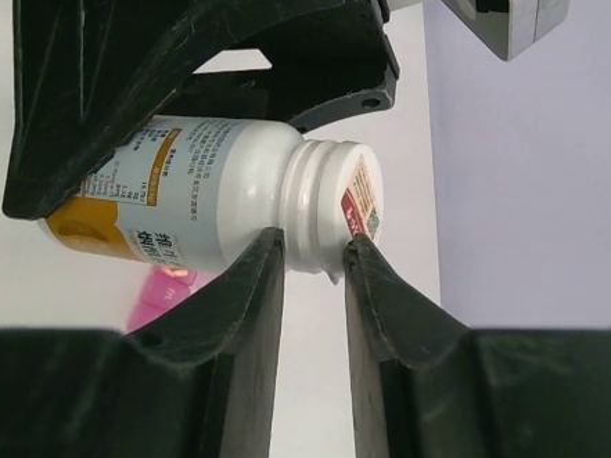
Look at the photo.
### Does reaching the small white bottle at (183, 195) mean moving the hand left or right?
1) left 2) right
1

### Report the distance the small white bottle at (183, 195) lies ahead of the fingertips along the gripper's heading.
1.0 cm

